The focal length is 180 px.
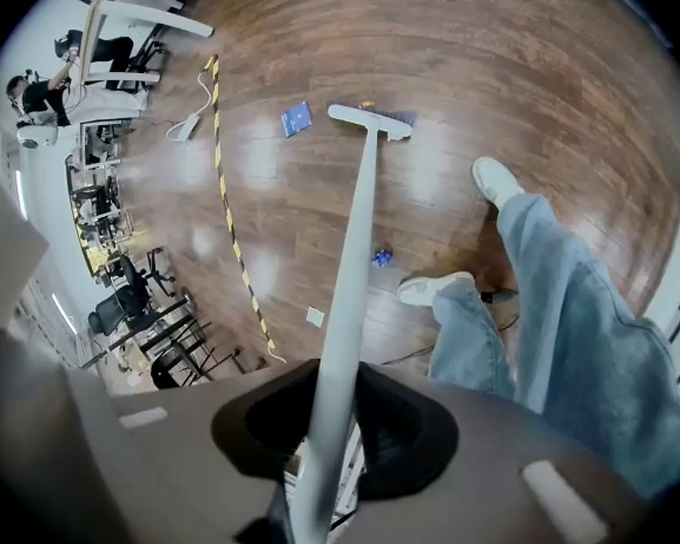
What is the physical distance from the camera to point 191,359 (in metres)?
1.357

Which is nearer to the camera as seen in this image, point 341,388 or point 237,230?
point 341,388

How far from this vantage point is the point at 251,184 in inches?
27.84

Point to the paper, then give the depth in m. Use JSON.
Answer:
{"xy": [315, 316], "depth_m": 0.880}

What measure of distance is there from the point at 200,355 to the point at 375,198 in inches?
120.23

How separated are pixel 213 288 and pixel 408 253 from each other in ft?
4.527

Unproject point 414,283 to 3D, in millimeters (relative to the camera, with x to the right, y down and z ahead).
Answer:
(256, 40, 585)

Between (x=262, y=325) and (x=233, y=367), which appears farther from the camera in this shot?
(x=233, y=367)

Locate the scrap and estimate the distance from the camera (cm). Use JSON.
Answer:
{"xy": [382, 256], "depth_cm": 59.2}

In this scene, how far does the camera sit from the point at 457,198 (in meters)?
0.454

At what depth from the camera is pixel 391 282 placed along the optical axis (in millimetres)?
648

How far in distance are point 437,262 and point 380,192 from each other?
0.299 meters

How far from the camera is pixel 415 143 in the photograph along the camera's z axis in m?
0.436

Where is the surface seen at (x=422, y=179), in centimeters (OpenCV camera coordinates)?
(24.8, -27.8, 47.4)

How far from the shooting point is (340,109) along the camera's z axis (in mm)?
422

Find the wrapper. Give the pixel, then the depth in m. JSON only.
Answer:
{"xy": [296, 118], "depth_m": 0.521}

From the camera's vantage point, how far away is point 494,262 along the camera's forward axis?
474mm

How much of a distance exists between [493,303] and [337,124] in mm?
819

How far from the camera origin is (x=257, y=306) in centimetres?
104.8

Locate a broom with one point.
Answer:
(351, 261)

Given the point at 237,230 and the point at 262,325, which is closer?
the point at 237,230
